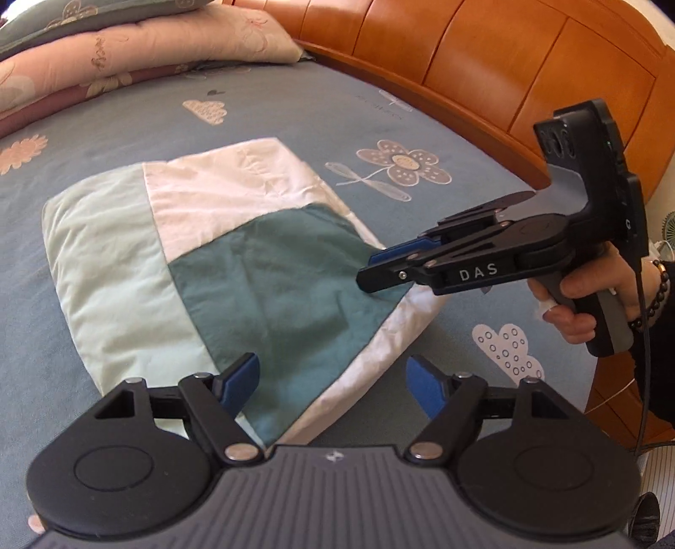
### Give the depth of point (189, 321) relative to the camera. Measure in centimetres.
16.3 centimetres

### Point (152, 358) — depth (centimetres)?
15.2 centimetres

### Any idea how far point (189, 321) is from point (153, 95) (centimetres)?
61.4 centimetres

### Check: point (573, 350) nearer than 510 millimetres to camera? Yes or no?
yes

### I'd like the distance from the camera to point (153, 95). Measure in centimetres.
49.5 centimetres

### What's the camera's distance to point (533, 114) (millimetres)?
533 millimetres

